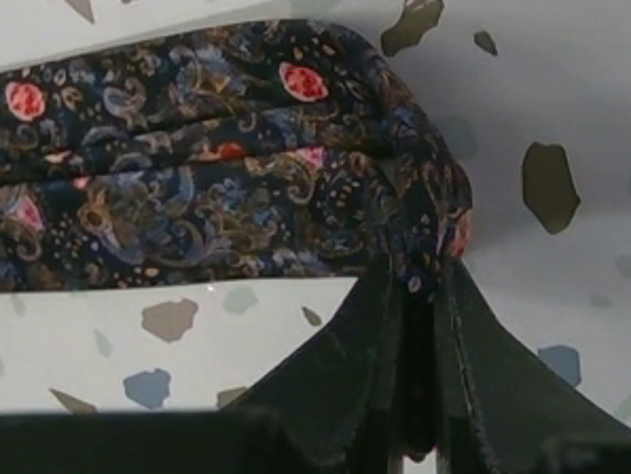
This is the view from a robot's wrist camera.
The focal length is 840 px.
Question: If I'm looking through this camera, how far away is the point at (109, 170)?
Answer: 218 mm.

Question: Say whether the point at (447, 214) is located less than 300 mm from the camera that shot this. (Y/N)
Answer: Y.

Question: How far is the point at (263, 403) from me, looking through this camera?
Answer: 85 mm.

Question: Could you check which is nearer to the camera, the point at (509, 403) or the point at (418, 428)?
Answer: The point at (509, 403).

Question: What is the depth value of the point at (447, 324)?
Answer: 107 mm.

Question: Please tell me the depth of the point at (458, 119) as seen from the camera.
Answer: 180 mm.

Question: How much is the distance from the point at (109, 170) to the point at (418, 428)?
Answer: 129 mm.

